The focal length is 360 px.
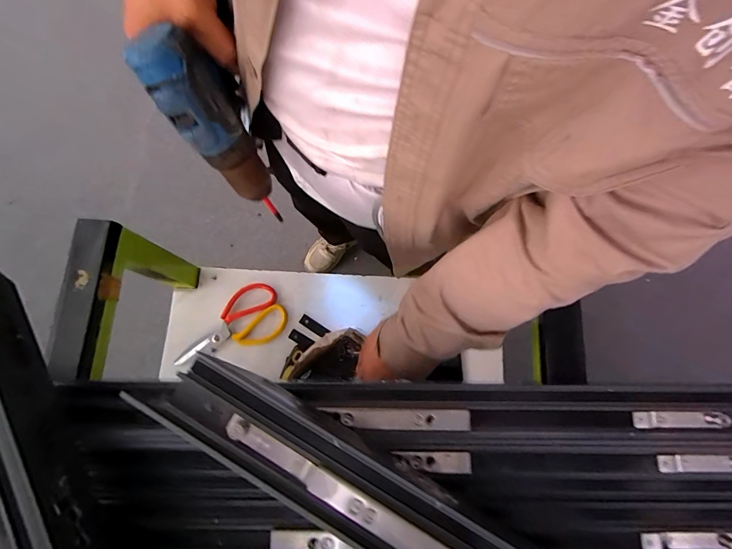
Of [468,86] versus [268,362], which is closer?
[468,86]

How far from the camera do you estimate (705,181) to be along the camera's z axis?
0.20 metres

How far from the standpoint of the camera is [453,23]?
0.18m

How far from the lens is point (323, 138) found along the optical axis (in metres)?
0.31

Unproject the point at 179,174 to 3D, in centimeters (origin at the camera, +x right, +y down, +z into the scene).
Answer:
(-68.6, -36.9, 133.7)

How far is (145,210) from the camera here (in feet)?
4.32

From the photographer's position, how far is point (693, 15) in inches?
5.61

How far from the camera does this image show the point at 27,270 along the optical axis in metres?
1.27

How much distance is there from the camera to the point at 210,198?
52.98 inches

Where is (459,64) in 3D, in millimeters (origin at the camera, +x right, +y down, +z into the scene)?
(49, -111, 192)

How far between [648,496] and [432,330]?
24.3 centimetres

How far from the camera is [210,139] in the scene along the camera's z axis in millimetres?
306

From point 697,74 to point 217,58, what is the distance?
0.32 m

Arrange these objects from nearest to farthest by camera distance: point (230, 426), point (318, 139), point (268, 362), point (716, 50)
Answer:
point (716, 50)
point (230, 426)
point (318, 139)
point (268, 362)

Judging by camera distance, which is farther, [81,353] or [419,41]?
[81,353]

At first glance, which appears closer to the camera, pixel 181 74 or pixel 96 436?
pixel 181 74

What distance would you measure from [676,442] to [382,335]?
0.30 metres

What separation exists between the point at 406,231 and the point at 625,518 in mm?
337

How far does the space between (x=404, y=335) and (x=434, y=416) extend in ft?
0.33

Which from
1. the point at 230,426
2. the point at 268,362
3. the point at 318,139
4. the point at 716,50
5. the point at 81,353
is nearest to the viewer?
the point at 716,50

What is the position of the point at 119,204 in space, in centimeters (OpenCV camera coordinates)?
(-88.2, -25.0, 130.3)

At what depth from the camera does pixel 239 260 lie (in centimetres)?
129.0

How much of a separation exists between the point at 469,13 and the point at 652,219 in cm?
16.3
